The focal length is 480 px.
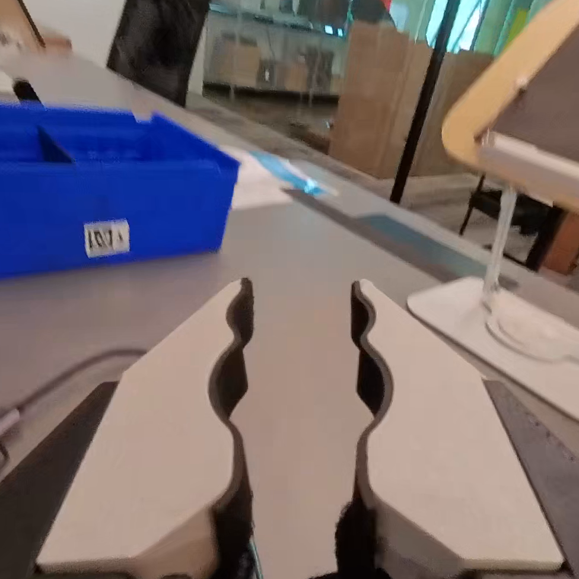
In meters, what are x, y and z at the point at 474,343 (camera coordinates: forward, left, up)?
(0.469, -0.185, -0.056)

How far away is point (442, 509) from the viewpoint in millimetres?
66

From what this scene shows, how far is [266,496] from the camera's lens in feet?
0.909

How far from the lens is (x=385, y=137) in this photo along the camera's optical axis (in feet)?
11.687

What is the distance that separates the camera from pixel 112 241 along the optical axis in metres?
0.473

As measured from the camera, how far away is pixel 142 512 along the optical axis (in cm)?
6.6

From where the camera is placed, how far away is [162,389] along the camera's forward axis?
90 mm

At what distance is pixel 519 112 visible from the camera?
470mm

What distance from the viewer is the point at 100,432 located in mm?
80

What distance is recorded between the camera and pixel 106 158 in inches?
24.68
